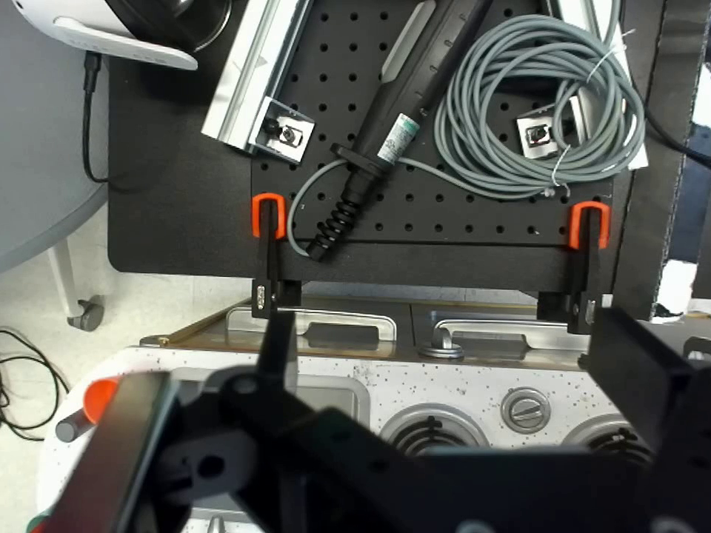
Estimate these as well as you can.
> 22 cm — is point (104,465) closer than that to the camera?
yep
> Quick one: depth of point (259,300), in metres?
0.462
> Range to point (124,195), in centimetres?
49.1
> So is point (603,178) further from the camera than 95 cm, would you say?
nope
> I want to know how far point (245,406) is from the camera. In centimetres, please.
10.6
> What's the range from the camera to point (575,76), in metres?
0.394
